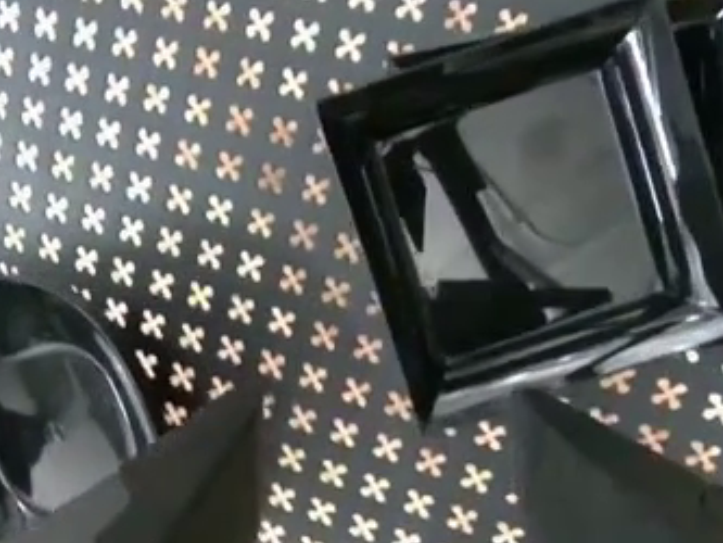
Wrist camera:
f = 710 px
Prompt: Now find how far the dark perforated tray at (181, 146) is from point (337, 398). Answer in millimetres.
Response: 75

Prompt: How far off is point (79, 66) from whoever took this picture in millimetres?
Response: 180

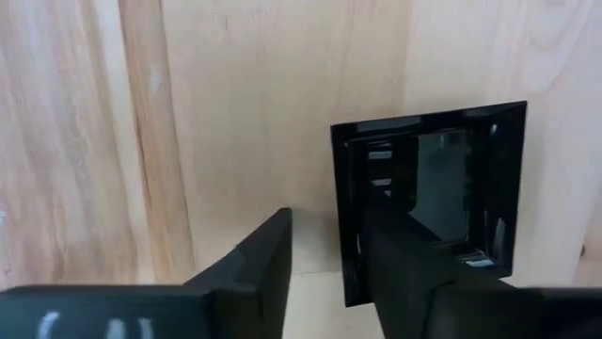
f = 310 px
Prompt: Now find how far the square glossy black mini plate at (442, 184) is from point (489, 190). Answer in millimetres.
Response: 16

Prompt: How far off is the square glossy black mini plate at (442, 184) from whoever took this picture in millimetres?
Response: 105

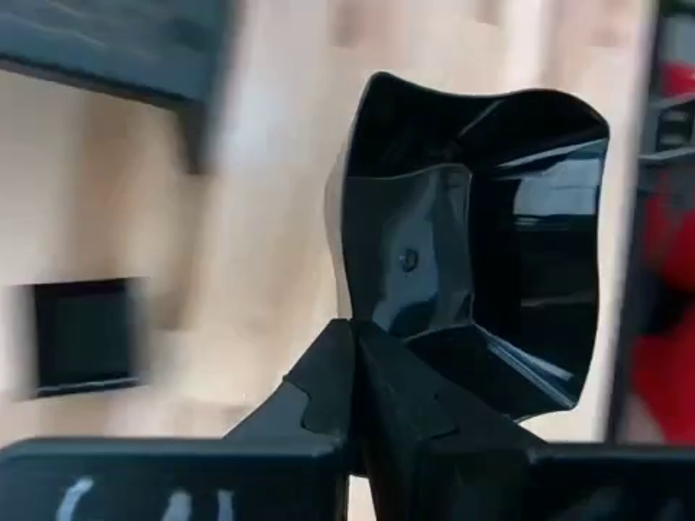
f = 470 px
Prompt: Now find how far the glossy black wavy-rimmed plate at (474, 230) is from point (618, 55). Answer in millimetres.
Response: 359

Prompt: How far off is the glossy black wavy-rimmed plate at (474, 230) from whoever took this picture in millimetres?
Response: 151

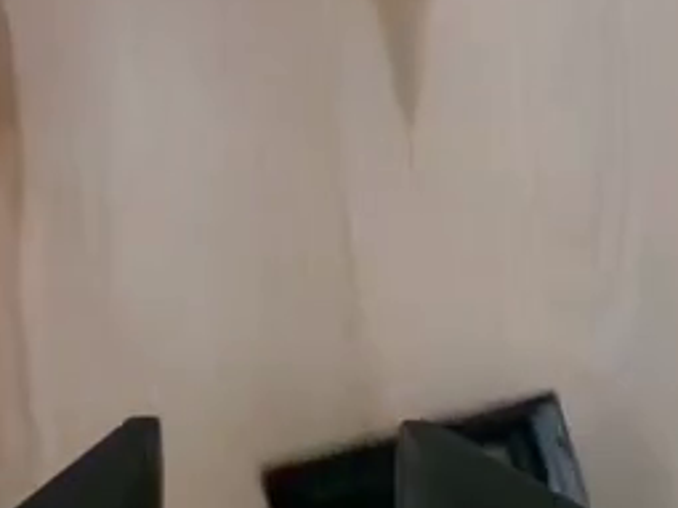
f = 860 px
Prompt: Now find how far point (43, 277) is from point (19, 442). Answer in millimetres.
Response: 39

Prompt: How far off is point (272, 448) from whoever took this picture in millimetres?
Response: 197

